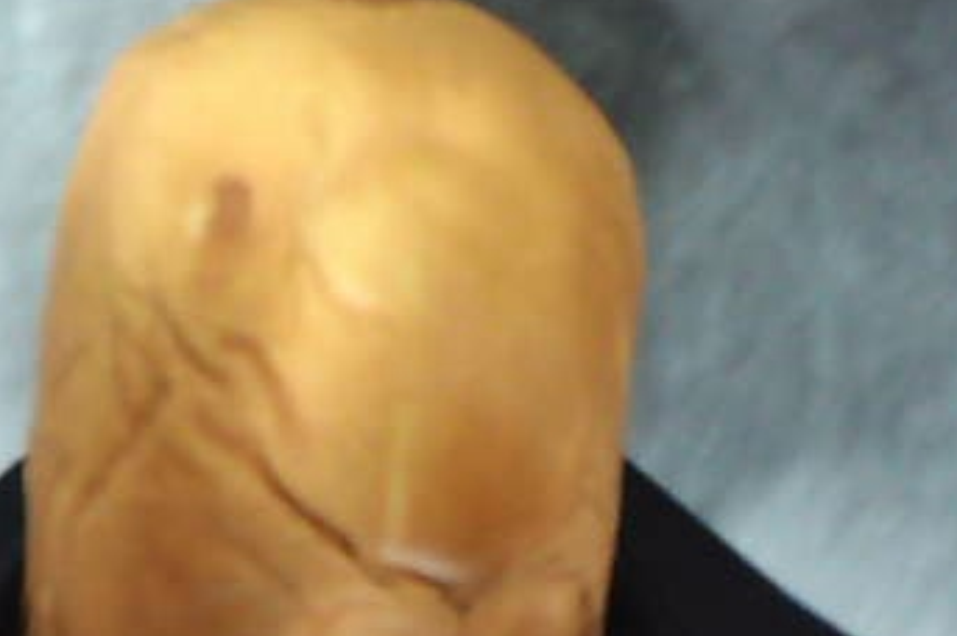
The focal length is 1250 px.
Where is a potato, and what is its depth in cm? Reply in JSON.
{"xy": [350, 269], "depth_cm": 7.9}
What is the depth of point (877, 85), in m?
0.12
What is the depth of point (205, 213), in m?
0.08
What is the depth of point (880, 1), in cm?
11.7
